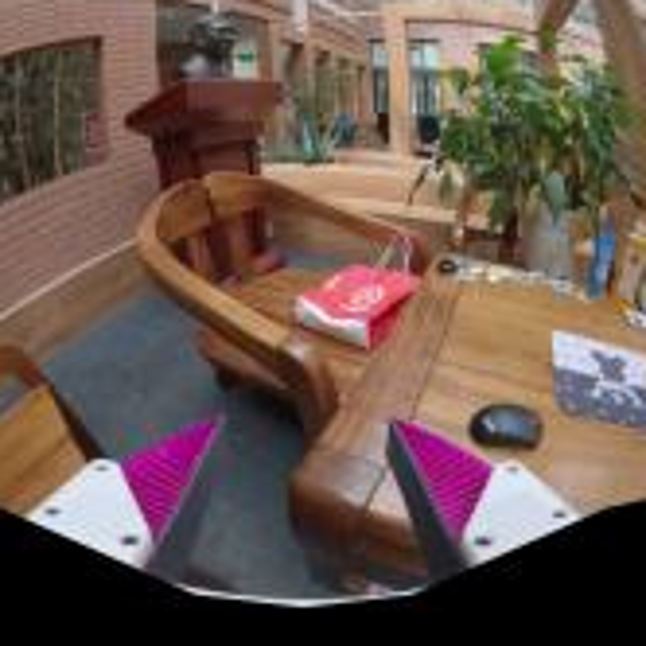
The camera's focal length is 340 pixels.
(1) Does the photo show a red paper bag? (yes/no)
Solution: yes
(2) Can you tell me which is farther away, the small dark mouse located at <507, 426> or pixel <40, 297>? Reply in plain English.
Solution: It's pixel <40, 297>.
(3) Estimate how far from the lens the wooden table located at <453, 363> is. Use centimetres. Reply in plain English.
Solution: Somewhere near 47.8 cm.
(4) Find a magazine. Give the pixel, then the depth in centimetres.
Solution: The camera can't see the magazine from here.
